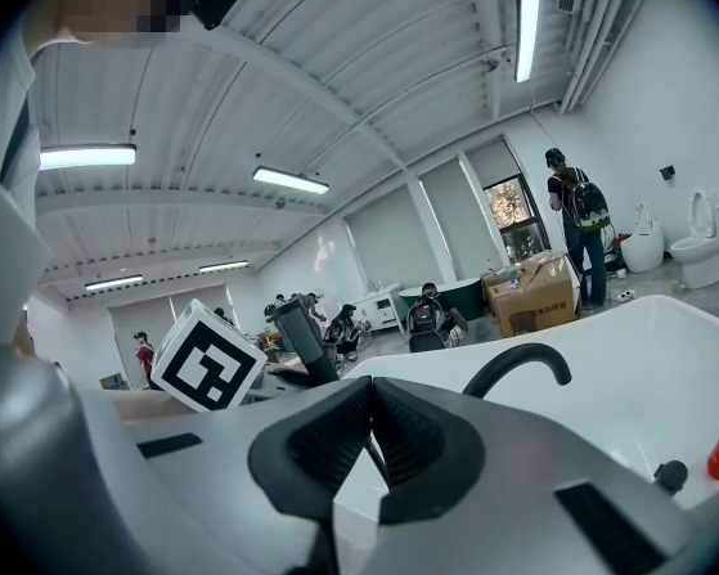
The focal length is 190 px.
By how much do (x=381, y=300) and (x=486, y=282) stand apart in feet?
6.766

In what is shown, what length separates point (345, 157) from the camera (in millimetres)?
3186

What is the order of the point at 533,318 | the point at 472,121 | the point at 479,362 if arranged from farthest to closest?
the point at 472,121 → the point at 533,318 → the point at 479,362

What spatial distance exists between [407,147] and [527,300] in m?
3.577

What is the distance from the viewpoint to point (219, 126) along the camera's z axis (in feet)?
5.369

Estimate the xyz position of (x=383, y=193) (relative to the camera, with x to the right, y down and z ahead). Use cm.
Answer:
(56.1, -220.0, 425.4)

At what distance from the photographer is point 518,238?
3.114m

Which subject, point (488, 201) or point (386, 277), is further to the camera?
point (386, 277)

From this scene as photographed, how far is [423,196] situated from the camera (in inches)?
150.79

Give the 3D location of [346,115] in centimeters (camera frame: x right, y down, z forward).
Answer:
(-18.9, -216.4, 195.3)

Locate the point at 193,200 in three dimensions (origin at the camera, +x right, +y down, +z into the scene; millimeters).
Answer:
(-2632, -1330, 2392)

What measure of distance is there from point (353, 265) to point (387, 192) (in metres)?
1.979

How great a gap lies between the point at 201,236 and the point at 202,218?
78.4 cm

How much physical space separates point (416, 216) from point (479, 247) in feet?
4.954

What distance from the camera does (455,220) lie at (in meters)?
3.681

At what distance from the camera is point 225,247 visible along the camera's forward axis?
4.701m

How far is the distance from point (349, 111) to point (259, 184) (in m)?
2.030

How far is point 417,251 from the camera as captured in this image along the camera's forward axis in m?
4.172

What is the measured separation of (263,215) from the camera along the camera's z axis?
13.439ft

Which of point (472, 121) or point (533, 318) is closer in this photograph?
point (533, 318)

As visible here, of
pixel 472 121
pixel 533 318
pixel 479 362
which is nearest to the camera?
pixel 479 362

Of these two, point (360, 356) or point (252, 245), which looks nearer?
point (360, 356)

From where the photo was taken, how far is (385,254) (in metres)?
4.574
